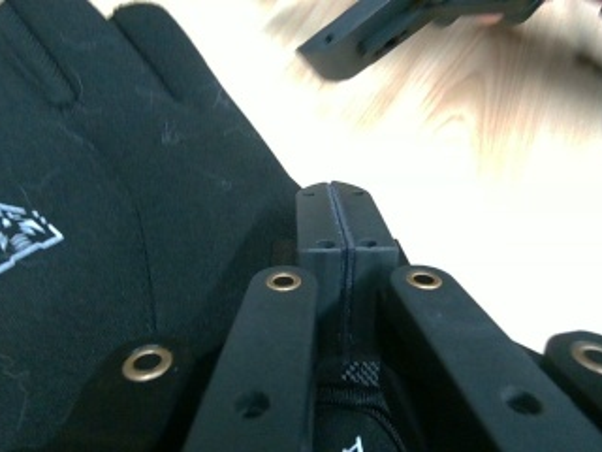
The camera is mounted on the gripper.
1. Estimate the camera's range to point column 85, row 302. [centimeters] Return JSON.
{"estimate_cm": 9.6}
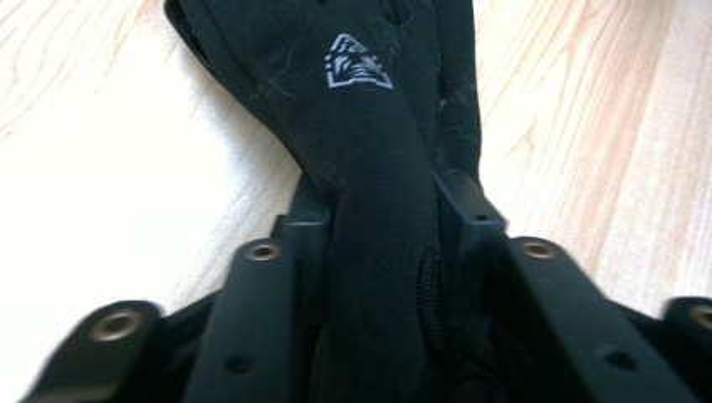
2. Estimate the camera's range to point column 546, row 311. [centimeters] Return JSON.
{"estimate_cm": 5.8}
